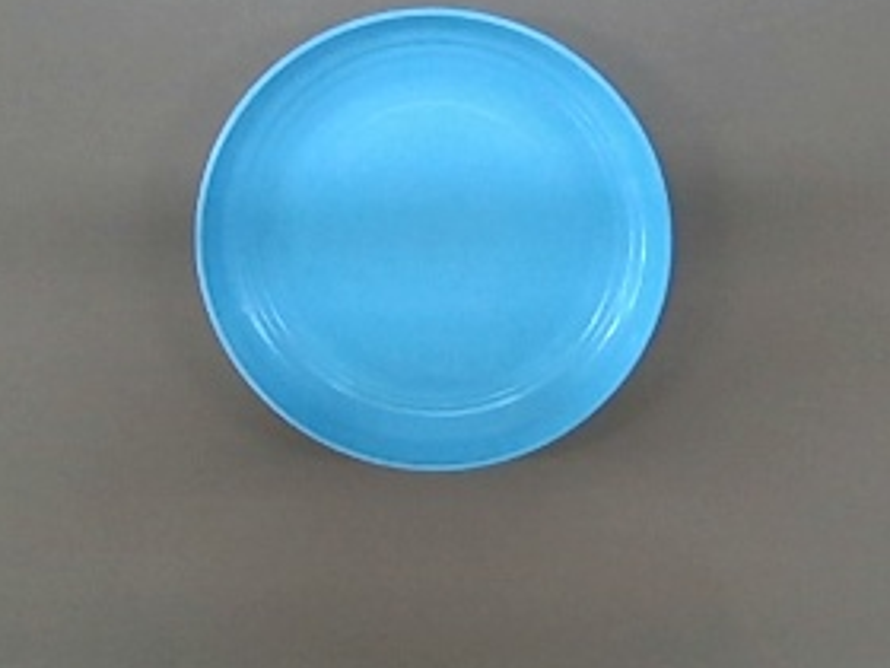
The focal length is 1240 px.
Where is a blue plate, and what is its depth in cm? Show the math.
Location: (433, 214)
Opposite edges: (198, 240), (669, 240)
Span in the image = 669 - 198 = 471 px
Real span ≈ 19.4 cm
Depth = focal length × real span / span in the image = 1240 × 19.4 / 471 = 51.1 cm
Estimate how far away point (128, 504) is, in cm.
56.7
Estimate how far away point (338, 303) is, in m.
0.533
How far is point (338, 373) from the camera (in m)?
0.538
